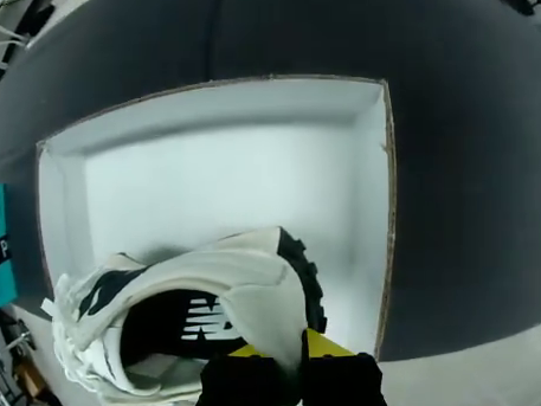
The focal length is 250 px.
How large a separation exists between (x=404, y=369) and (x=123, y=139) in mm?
510

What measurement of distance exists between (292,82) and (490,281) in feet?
1.21

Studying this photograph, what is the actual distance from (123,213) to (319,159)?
0.26 m

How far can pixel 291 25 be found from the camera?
26.4 cm

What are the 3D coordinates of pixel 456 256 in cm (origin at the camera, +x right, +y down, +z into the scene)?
(23.9, 6.1, 25.3)

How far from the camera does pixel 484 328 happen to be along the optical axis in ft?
0.81

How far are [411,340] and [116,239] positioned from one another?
0.43 metres

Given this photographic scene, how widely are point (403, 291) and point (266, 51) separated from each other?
341 millimetres

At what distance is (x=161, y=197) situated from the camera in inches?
11.32

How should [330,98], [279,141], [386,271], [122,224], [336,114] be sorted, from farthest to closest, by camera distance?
[122,224]
[279,141]
[336,114]
[330,98]
[386,271]

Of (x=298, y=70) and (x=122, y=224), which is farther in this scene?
(x=122, y=224)

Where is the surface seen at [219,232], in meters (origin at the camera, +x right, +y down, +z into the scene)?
(-0.058, 0.033, 0.280)

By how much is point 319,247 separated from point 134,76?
1.133ft

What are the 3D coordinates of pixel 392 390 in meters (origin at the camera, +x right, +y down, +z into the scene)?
(0.180, 0.276, 0.263)

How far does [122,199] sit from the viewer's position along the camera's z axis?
0.29 meters

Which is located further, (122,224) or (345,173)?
(122,224)

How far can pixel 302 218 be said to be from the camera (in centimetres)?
27.0

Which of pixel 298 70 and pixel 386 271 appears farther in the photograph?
pixel 298 70

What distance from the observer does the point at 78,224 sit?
27.7 centimetres

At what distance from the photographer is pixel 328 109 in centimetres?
23.1

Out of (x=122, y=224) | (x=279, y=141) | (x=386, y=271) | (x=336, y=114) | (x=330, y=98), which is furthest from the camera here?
(x=122, y=224)

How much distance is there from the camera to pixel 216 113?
246 mm

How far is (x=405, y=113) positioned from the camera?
254 mm
